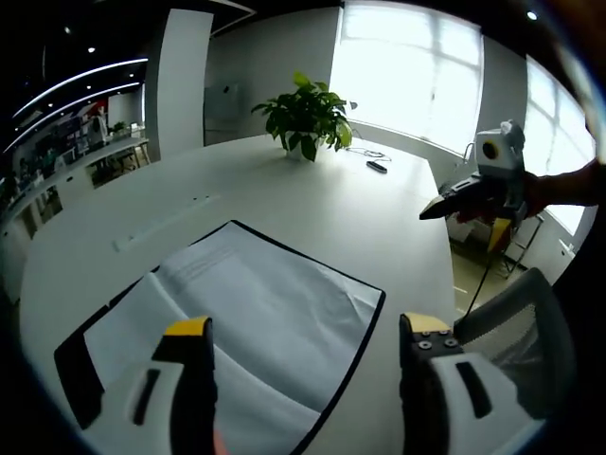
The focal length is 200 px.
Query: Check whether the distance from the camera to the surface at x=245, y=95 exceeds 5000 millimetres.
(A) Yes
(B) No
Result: B
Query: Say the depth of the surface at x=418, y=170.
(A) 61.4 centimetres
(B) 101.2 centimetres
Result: B
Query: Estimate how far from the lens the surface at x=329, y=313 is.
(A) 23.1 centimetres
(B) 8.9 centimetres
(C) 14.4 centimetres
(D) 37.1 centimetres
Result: A
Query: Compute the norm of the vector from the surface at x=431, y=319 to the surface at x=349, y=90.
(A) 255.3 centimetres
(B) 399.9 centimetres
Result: A
